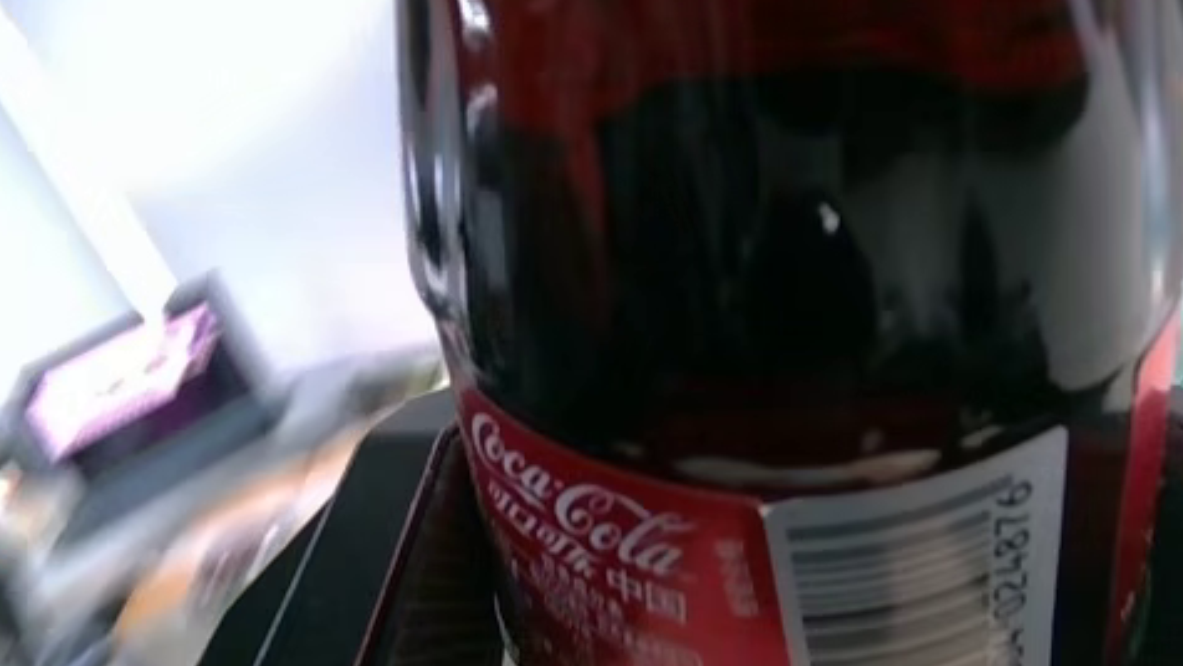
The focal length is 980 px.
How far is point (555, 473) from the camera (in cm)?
5.9
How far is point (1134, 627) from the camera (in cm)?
7.1
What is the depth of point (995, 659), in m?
0.061
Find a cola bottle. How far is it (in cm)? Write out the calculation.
Location: (754, 560)
Edge pixels: (445, 351), (1173, 345)
Apparent size = √((1173 - 445)² + (351 - 345)²) = 728 px
Actual size ≈ 4.5 cm
Depth = focal length × actual size / apparent size = 980 × 4.5 / 728 = 6.1 cm
